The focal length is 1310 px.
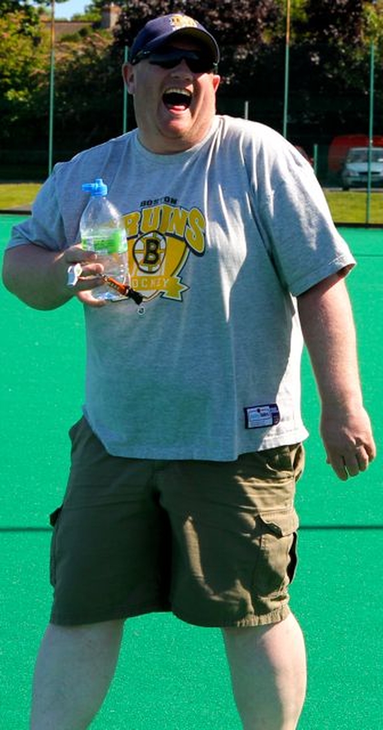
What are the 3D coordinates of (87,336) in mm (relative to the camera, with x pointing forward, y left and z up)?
(3299, 262, 72)

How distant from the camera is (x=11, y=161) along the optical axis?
28141 millimetres

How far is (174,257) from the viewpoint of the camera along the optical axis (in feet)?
9.91

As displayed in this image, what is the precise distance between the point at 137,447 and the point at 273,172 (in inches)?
27.9

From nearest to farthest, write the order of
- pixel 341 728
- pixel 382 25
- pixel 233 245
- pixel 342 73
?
pixel 233 245, pixel 341 728, pixel 342 73, pixel 382 25

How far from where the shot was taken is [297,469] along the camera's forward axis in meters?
3.22

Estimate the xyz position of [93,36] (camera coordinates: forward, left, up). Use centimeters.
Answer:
(3738, 280, 935)

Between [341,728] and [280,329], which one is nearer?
[280,329]

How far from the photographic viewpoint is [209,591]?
119 inches

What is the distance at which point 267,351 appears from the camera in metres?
3.06

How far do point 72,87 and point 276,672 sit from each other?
28984 millimetres

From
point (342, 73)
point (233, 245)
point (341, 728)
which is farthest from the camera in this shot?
point (342, 73)

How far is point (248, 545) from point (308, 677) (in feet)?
3.75

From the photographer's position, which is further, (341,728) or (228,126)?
(341,728)

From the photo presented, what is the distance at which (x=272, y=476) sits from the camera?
3105 millimetres

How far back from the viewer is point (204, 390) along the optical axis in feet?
9.94

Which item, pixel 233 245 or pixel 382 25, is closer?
pixel 233 245

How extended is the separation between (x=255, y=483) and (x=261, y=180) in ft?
2.30

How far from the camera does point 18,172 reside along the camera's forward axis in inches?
1093

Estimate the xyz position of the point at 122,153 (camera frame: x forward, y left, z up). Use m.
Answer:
(3.19, 0.17, 0.51)

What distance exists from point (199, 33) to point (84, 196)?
1.54 feet

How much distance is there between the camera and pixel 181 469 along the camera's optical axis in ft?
10.0

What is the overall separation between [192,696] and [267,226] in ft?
5.11
